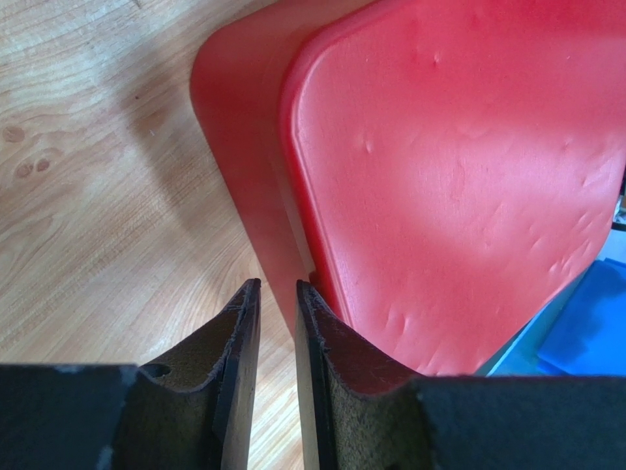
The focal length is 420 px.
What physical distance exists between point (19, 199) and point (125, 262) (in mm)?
41

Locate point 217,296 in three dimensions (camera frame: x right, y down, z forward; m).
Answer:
(-0.042, 0.027, 0.182)

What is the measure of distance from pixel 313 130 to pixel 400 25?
0.037 m

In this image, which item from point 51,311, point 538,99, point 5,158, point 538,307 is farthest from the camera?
point 538,307

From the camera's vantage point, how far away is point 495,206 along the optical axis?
17.2 cm

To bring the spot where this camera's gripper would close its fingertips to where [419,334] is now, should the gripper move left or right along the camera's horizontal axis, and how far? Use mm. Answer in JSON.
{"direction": "right", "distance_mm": 55}

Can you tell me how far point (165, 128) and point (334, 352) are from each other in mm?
100

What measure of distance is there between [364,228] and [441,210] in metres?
0.036

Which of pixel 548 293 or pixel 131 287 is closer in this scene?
pixel 131 287

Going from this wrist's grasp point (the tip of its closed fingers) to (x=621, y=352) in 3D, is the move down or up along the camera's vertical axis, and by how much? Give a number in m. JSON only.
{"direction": "down", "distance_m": 0.098}

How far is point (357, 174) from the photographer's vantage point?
12.3 centimetres

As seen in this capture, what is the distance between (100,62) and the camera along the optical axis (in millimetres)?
122

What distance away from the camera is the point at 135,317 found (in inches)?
6.30

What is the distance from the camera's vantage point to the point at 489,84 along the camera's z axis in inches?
5.63

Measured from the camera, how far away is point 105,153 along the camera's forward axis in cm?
13.2

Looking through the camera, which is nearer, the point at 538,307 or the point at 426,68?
the point at 426,68

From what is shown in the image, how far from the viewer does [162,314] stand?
0.167m

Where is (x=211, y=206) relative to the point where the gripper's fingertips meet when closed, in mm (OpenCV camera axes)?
(-27, -31, 16)

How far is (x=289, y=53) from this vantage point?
105 millimetres

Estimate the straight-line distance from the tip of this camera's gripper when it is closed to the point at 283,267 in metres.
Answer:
0.013

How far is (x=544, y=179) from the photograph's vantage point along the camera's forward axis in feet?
0.616

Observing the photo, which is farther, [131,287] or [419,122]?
[131,287]

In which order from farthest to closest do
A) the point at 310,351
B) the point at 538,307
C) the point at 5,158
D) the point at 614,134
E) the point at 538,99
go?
the point at 538,307 > the point at 614,134 > the point at 538,99 > the point at 5,158 > the point at 310,351

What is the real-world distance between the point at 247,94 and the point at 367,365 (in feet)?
0.253

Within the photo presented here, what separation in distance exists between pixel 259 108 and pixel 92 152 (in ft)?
0.196

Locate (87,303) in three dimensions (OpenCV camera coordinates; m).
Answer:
(-0.081, 0.025, 0.145)

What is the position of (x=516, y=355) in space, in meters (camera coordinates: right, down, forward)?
(0.211, 0.126, 0.456)
